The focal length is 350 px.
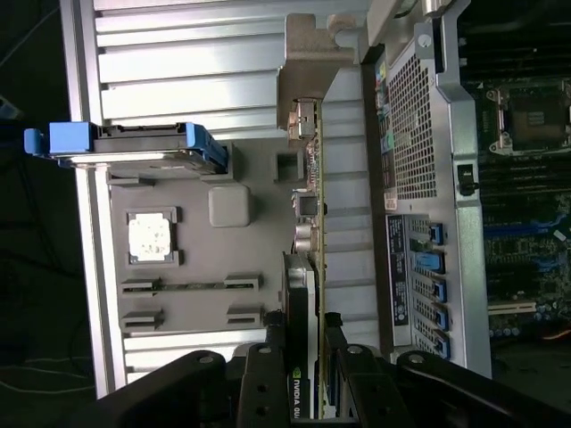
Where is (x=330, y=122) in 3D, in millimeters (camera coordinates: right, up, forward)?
(51, 106, 387)

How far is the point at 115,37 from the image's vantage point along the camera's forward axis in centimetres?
38.7

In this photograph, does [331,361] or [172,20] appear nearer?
[331,361]

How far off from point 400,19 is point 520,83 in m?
0.174

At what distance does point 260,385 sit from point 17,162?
147.9cm

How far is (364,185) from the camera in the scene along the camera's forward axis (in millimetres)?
389

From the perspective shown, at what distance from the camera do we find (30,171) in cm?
121.2

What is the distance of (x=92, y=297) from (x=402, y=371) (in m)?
0.389

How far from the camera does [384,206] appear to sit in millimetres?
371

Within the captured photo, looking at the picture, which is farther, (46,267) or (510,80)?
(46,267)

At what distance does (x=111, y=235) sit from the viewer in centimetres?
39.0

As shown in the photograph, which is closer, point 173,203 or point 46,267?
point 173,203

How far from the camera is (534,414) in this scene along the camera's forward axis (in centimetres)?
7.6

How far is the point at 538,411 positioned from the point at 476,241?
0.161m

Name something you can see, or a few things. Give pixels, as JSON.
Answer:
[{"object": "gpu", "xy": [309, 223]}]

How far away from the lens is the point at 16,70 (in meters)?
1.225

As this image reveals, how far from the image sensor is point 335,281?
1.289ft

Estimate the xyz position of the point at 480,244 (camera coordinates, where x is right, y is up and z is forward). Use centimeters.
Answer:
(12.4, -1.7, 22.1)
